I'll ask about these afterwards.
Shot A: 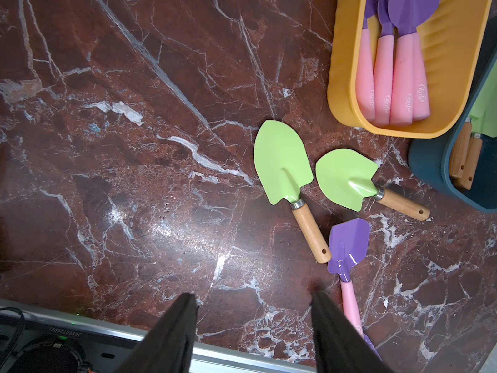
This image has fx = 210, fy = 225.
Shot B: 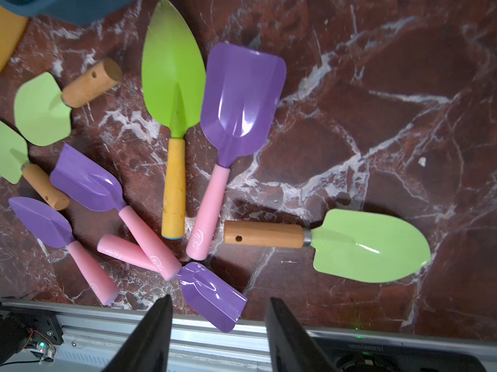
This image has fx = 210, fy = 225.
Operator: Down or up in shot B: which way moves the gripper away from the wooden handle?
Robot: down
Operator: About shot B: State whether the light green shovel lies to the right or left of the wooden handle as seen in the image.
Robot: right
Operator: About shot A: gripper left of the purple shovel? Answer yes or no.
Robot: yes
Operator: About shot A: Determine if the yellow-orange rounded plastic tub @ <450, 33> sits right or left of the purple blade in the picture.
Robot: right
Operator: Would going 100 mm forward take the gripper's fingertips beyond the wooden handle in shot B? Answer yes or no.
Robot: no
